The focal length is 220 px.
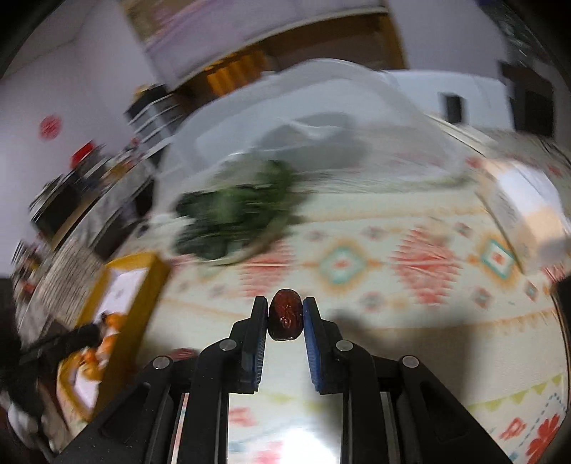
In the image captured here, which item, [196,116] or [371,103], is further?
[196,116]

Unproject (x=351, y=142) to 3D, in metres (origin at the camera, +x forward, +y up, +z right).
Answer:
(0.277, 0.148, 0.099)

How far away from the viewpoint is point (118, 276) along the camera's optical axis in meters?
0.416

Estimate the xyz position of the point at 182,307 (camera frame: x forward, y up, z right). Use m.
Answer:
(0.272, -0.084, -0.138)

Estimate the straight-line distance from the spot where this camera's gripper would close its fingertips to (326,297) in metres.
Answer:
0.091

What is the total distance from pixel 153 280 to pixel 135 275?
130mm

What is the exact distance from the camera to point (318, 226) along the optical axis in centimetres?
28.4

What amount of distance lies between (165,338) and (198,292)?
80 millimetres

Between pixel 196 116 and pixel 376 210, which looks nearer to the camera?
pixel 376 210

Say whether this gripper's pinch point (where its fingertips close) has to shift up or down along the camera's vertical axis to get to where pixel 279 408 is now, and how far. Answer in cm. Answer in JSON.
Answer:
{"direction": "down", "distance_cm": 9.9}

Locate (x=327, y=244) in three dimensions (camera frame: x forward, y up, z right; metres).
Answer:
(0.256, 0.003, 0.054)

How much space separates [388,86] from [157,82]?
1.678 meters

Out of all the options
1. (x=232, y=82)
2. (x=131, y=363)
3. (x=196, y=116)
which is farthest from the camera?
(x=232, y=82)

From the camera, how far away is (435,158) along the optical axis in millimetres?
221

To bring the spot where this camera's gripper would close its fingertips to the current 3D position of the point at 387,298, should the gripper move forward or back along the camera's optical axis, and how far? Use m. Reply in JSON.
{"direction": "forward", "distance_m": 0.052}

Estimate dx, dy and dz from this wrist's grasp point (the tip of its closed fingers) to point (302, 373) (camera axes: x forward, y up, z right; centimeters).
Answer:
(3.5, -7.2, 1.6)

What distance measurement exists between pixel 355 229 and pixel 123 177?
5.340 ft

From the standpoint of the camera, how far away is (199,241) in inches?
11.22

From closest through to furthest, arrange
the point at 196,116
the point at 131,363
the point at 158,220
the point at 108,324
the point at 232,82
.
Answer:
the point at 131,363
the point at 108,324
the point at 196,116
the point at 158,220
the point at 232,82

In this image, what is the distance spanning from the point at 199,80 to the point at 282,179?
1579 millimetres

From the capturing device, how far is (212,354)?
7.4 centimetres

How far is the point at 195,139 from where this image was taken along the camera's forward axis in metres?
0.448

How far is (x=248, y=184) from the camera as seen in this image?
0.928ft

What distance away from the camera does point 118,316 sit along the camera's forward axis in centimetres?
26.8

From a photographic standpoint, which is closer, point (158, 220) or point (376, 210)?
point (376, 210)

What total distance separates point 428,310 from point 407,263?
5.6cm

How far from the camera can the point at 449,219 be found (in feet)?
0.673
